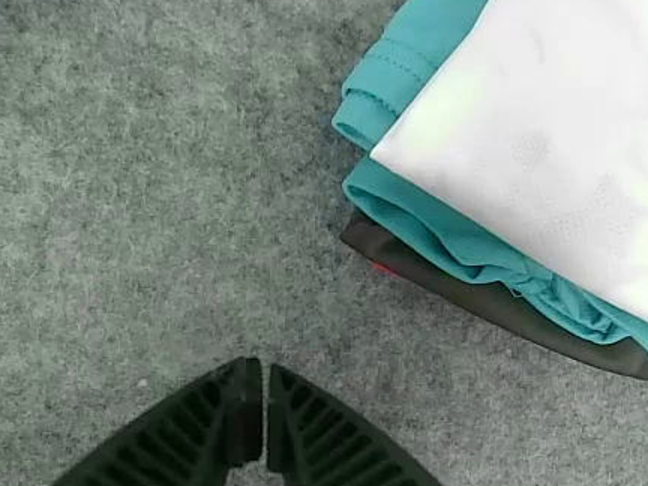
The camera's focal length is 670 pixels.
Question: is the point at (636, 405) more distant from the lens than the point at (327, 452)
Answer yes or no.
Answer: yes

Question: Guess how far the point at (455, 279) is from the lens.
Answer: 22.1 cm

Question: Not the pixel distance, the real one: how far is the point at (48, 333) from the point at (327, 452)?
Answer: 15.9 cm

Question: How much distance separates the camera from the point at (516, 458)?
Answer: 26.5 cm

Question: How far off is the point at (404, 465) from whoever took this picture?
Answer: 9.8 cm

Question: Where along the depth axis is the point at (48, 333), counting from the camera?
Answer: 23.2 cm

